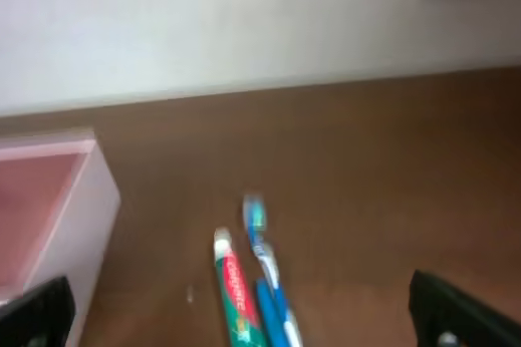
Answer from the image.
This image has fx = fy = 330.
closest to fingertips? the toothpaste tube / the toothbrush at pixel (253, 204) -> the toothpaste tube
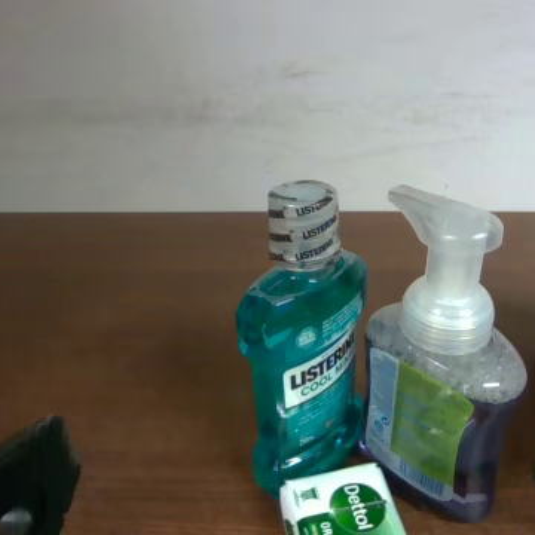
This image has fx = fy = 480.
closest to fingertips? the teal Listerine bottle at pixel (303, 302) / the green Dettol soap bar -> the teal Listerine bottle
